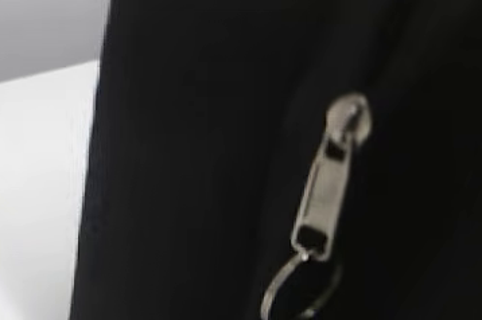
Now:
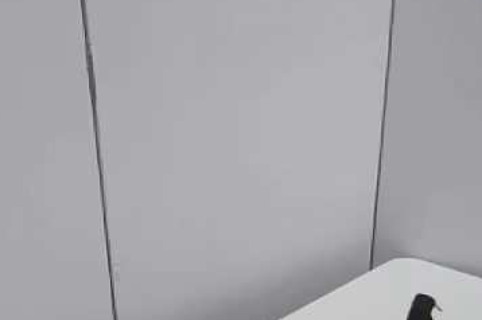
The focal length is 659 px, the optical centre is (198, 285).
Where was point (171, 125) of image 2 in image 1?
out of view
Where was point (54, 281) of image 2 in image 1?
out of view
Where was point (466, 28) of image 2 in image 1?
out of view
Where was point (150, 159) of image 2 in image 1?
out of view
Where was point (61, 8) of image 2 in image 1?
out of view
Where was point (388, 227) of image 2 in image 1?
out of view
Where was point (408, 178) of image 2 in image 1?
out of view
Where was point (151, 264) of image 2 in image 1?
out of view
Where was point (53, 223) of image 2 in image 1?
out of view
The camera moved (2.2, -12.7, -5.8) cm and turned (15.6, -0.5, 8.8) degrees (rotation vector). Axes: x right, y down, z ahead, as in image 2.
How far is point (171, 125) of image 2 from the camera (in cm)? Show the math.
Same point in image 1: out of view, so can't triangulate
Estimated depth ~ 61.7 cm
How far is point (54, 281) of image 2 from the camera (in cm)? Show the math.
Same point in image 1: out of view, so can't triangulate
Estimated depth ~ 58.6 cm
